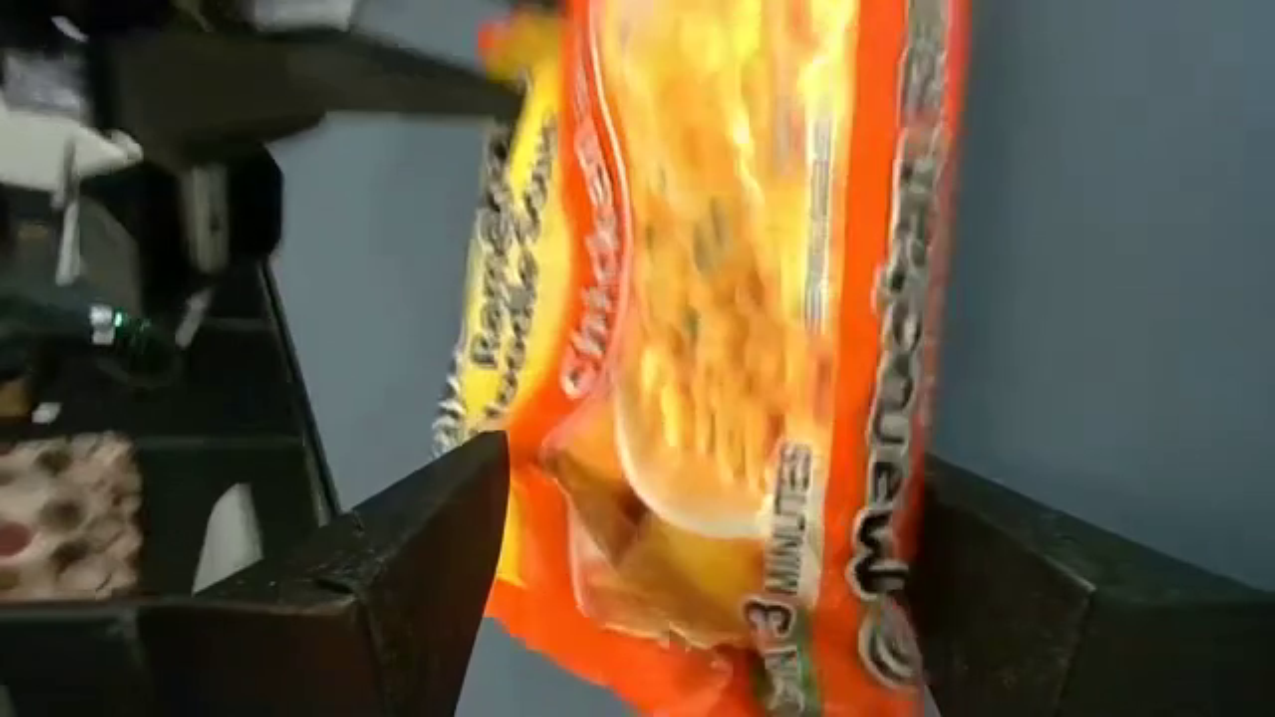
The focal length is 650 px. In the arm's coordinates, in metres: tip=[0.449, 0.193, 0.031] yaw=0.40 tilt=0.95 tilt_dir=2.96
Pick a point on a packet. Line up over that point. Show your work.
Packet: pixel (738, 359)
Where the gripper would land: (695, 464)
Gap right in the picture: about 0.021 m
Gap up in the picture: about 0.015 m
Picture right, in the arm's axes = (cos(yaw), sin(yaw)) = (cos(0.40), sin(0.40)) = (0.921, 0.389)
Picture up, in the arm's axes = (-sin(yaw), cos(yaw)) = (-0.389, 0.921)
Move = gap right * picture right + gap up * picture up = 0.021 * (0.921, 0.389) + 0.015 * (-0.389, 0.921) = (0.014, 0.022) m
New position = tip + move = (0.449, 0.193) + (0.014, 0.022) = (0.463, 0.215) m
Distance to move = sqrt(0.014^2 + 0.022^2) = 0.026 m
Lined up before moving (within 0.02 m)? 0.026 >= 0.02, so no
